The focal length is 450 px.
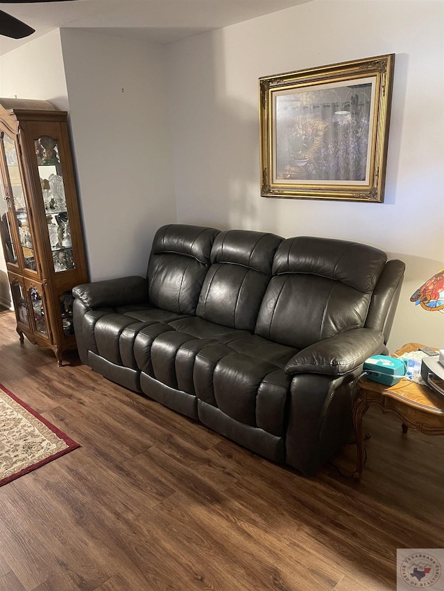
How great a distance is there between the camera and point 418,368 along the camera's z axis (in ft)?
7.00

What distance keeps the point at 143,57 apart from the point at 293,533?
3.64m

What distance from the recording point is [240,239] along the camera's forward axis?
3184mm

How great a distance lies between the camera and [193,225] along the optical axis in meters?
3.84

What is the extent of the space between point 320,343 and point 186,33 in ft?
8.85

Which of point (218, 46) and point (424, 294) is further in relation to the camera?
point (218, 46)

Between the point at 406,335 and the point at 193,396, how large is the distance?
137 centimetres

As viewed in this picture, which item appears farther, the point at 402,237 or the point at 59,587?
the point at 402,237

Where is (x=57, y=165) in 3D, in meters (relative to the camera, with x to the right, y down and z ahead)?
(-1.26, -1.00, 3.42)

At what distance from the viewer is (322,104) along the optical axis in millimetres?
2848

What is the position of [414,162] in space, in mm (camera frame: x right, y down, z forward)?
(1100, -761, 2543)

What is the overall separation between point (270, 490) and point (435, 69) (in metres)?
2.34

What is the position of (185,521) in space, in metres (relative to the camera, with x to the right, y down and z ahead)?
(-0.16, 1.02, 2.00)

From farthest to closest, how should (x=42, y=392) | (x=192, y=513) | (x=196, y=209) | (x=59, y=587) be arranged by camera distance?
(x=196, y=209), (x=42, y=392), (x=192, y=513), (x=59, y=587)

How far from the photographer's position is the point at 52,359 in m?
3.76

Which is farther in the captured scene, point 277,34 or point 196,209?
point 196,209

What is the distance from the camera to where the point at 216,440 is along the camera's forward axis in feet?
8.44

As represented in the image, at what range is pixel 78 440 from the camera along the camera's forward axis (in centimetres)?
262

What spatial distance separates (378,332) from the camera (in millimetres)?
2418

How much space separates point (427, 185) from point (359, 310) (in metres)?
0.81

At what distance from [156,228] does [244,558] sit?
9.61 feet

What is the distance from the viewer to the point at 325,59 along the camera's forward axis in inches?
109

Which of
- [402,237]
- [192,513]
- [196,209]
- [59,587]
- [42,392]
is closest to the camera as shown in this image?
[59,587]
